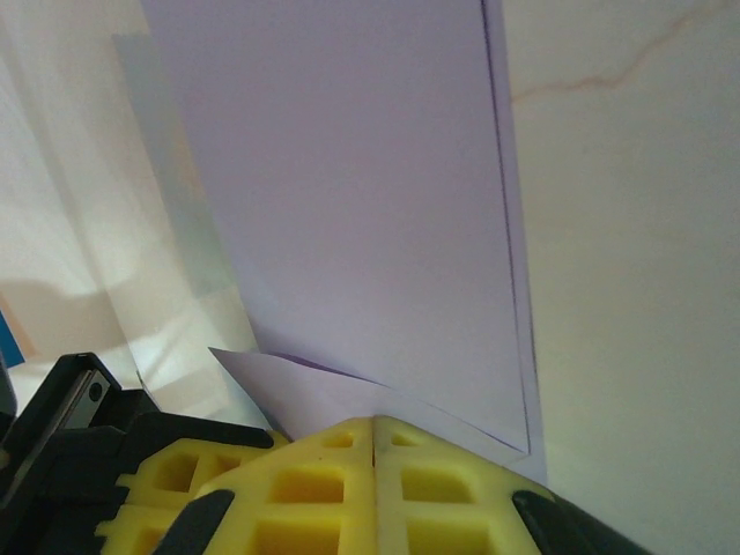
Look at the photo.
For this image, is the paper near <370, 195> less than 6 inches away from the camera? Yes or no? yes
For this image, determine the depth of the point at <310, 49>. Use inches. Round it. 3
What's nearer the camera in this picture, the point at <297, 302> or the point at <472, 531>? point at <472, 531>
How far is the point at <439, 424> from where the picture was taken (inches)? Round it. 3
